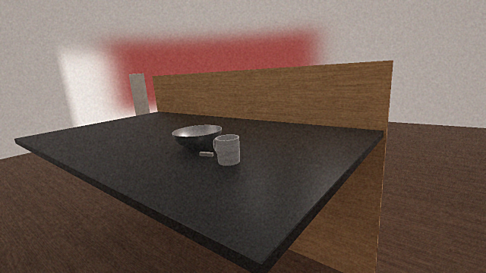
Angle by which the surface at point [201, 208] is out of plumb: 90°
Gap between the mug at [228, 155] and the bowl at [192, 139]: 6.8 cm
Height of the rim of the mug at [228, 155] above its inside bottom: 7.3 cm
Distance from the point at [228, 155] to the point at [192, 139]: 19.7 cm
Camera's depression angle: 15°
